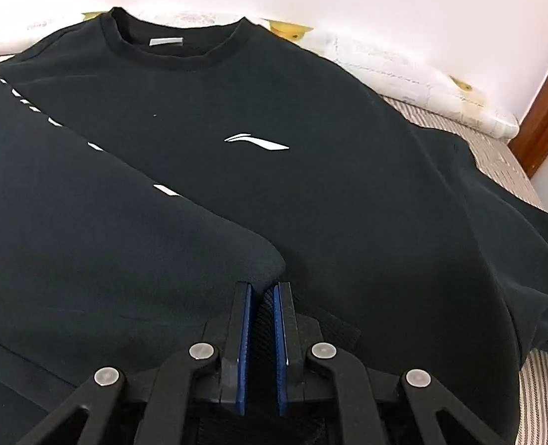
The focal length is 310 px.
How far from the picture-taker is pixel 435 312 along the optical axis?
0.16 meters

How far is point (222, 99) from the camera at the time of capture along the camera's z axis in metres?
0.25

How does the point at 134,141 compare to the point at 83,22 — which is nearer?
the point at 134,141

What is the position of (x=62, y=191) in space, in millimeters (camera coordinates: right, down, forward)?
(-121, -17, 147)

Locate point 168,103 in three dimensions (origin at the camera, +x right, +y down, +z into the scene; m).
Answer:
(-0.088, -0.100, 0.237)

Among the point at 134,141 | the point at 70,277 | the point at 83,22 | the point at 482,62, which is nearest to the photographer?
the point at 70,277

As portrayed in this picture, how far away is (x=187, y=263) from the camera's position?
0.13 metres

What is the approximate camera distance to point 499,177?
12.15 inches

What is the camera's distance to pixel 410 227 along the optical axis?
189 mm

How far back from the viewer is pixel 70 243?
0.435 feet

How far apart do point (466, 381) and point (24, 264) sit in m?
0.25

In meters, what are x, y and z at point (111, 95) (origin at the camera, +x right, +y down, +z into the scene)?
(-0.147, -0.115, 0.235)

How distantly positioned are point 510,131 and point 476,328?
0.41 meters

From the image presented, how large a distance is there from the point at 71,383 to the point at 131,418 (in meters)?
0.06

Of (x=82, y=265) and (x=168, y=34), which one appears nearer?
(x=82, y=265)

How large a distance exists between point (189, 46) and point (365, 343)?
1.037 feet

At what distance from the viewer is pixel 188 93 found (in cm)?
24.9

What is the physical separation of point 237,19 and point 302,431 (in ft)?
1.34

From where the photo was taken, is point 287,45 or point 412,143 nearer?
point 412,143

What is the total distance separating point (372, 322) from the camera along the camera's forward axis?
5.88 inches

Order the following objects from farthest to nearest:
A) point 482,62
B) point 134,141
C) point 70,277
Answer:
point 482,62
point 134,141
point 70,277

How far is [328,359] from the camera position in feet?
0.26

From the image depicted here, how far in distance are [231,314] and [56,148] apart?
165 millimetres
